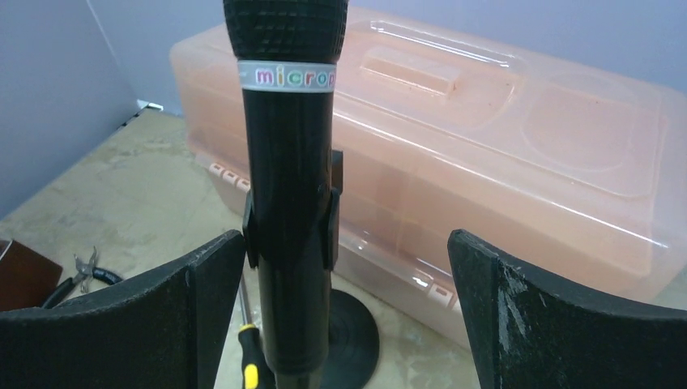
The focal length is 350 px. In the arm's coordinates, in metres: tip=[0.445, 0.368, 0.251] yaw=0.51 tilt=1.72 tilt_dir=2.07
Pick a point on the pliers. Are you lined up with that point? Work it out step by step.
Pliers: pixel (89, 271)
Going straight down, the gripper lands at: (346, 236)
Gap right in the picture ≈ -0.291 m
Gap up in the picture ≈ 0.132 m, after correcting for the viewing angle (in raw pixels, the point is below the landing spot)
Picture right, in the arm's axes = (cos(yaw), sin(yaw)) = (cos(0.51), sin(0.51)) = (0.873, 0.488)
Picture up, in the arm's axes = (-sin(yaw), cos(yaw)) = (-0.488, 0.873)
Move = gap right * picture right + gap up * picture up = -0.291 * (0.873, 0.488) + 0.132 * (-0.488, 0.873) = (-0.318, -0.027) m
Target = tip + move = (0.445, 0.368) + (-0.318, -0.027) = (0.127, 0.341) m
Length of the move = sqrt((-0.318)^2 + (-0.027)^2) = 0.319 m
Lined up (within 0.02 m)? 0.319 >= 0.02, so no
